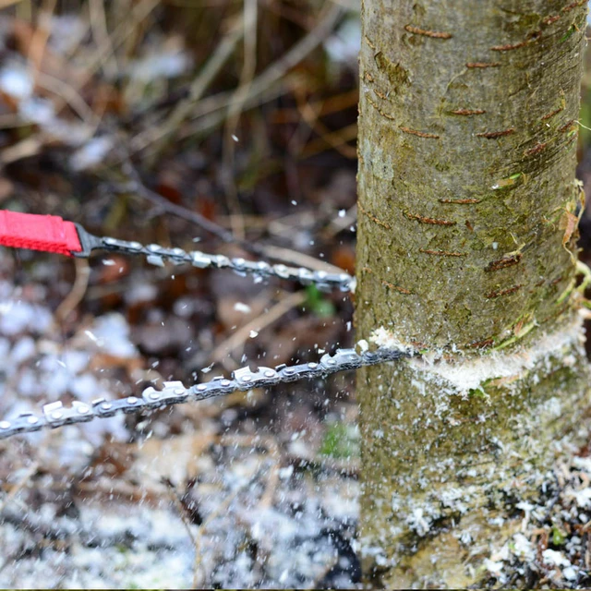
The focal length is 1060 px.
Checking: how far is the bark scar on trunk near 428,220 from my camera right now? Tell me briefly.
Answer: 40.6 cm from the camera.
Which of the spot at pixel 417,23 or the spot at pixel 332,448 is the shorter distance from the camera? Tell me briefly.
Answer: the spot at pixel 417,23
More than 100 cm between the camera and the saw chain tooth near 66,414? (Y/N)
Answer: N.
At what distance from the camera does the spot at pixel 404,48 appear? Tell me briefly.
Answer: About 37.7 cm from the camera.
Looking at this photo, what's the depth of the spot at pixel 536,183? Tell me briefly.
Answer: That's 40.2 cm.
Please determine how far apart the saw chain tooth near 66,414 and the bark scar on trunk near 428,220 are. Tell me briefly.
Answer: That's roughly 15.7 cm.
